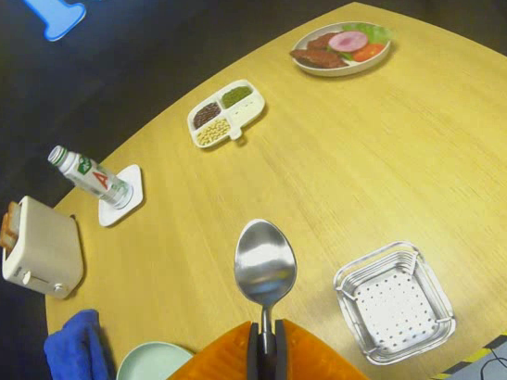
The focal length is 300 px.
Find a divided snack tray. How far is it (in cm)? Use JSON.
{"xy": [226, 112], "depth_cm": 60.9}
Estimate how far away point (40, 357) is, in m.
0.567
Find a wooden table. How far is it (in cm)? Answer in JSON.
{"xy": [411, 158], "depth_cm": 37.6}
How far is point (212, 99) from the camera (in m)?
0.668
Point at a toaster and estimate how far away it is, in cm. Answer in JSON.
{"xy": [42, 248], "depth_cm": 47.9}
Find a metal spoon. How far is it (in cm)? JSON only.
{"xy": [265, 268], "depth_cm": 14.6}
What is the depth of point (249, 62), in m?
0.706
